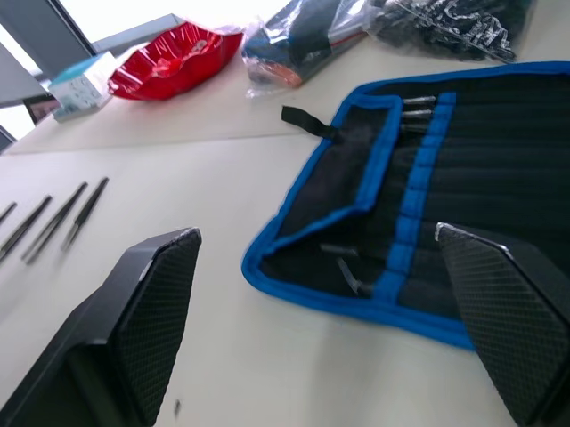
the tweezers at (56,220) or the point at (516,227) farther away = tweezers at (56,220)
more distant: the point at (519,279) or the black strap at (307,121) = black strap at (307,121)
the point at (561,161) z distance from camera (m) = 0.171
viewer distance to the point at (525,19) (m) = 0.257
